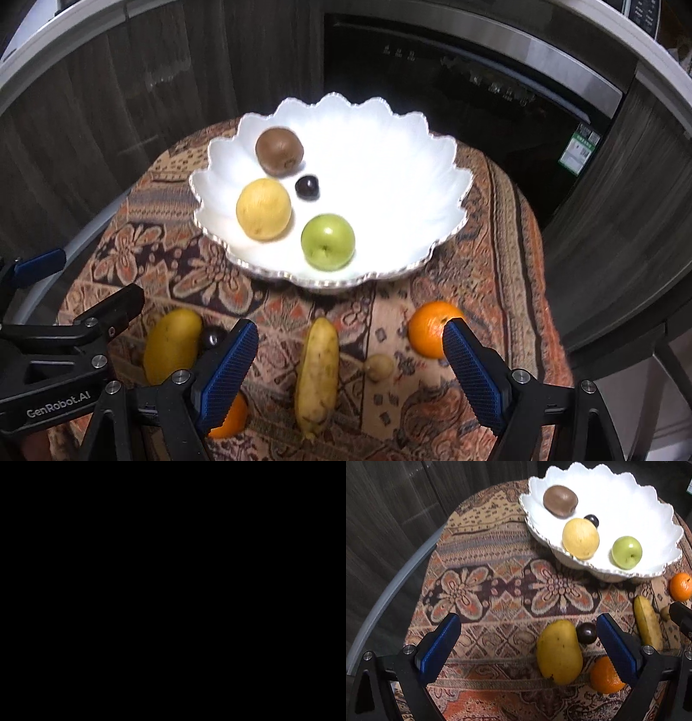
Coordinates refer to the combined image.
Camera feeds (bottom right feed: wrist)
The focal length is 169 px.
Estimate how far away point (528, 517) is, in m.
0.22
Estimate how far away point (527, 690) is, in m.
0.16
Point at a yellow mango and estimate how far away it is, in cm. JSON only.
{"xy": [559, 651], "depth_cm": 15.5}
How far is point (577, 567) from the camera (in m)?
0.20
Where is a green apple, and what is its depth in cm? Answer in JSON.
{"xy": [626, 552], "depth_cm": 20.6}
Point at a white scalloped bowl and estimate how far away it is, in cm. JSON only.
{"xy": [651, 511], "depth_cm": 25.6}
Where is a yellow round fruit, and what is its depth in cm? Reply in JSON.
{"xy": [580, 538], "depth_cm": 21.2}
